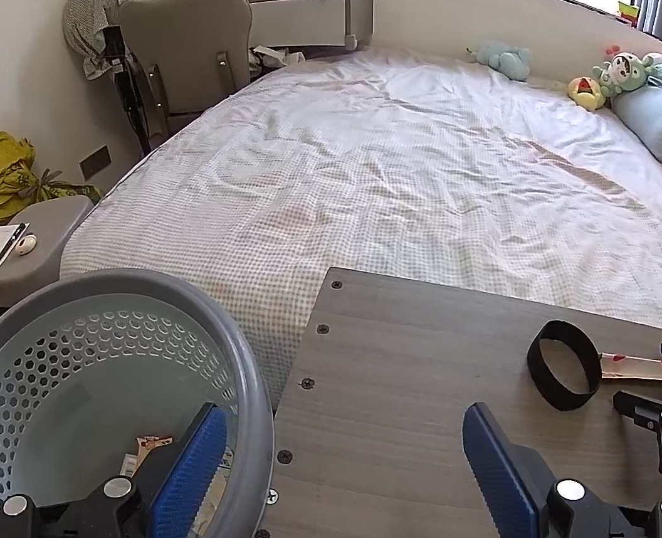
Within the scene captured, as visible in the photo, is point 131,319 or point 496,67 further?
point 496,67

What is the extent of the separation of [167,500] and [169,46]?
135.8cm

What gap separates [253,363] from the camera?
0.215 m

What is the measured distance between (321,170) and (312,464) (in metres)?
0.501

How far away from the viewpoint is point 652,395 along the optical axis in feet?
0.653

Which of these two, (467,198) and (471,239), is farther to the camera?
(467,198)

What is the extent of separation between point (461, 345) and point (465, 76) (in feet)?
4.018

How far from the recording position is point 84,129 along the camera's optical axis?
4.198 feet

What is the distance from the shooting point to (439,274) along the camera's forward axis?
43.9 cm

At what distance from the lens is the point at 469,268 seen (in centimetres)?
44.0

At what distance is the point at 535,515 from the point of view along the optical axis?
0.061 m

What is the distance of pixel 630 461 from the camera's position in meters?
0.167

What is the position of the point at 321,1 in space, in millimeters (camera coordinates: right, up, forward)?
(-38, 902, 1066)

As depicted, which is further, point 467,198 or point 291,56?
point 291,56

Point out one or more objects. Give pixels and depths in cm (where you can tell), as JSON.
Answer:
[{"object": "black band", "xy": [563, 365]}, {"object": "tabletop", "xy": [405, 519], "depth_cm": 16.3}]

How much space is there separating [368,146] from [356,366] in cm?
54.0

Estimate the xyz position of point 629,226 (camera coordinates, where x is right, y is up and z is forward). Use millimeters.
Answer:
(522, 95, 531)

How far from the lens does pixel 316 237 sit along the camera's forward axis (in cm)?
48.7
